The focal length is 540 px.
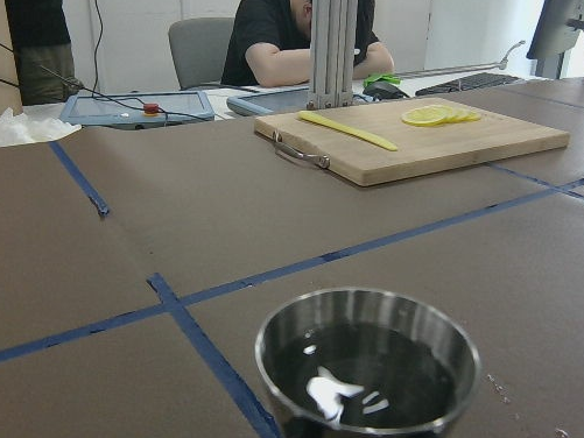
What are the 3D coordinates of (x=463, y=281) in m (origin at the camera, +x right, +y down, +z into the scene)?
(0.118, 0.043, 0.373)

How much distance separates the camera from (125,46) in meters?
2.477

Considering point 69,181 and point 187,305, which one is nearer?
point 187,305

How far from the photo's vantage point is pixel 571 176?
0.577 metres

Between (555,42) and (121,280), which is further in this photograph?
(555,42)

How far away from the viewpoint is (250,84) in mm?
1636

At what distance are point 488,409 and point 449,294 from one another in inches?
4.10

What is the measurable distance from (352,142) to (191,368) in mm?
377

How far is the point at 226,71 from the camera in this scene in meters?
1.750

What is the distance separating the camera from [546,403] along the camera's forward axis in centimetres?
26.9

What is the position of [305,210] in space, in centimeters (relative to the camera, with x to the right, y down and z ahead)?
(1.2, -0.8, 48.1)

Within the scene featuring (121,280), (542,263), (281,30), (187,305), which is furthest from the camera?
(281,30)

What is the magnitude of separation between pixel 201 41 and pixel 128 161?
5.193 ft

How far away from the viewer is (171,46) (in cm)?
202.6

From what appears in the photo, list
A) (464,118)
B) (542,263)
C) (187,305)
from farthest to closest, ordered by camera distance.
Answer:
(464,118) → (542,263) → (187,305)

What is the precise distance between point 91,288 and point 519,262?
11.89 inches

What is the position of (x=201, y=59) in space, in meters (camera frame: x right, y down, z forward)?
(-0.347, -0.608, 2.059)

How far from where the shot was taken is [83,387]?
0.275 m

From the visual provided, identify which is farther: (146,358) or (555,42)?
(555,42)

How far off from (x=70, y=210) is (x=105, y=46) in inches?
86.71

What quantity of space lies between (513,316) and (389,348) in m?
0.137

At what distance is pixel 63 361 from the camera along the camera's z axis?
0.958 ft

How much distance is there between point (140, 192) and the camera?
1.678 feet
